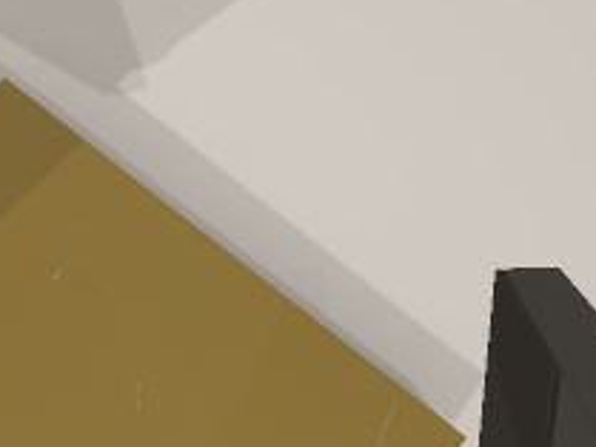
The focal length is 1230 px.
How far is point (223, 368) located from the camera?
14.5cm

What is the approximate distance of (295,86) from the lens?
15.3cm

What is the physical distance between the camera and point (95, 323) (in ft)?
0.46

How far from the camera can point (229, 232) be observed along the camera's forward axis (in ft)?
0.49

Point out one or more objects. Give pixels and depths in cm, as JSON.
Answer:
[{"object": "tile", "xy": [86, 411], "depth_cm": 14.1}]
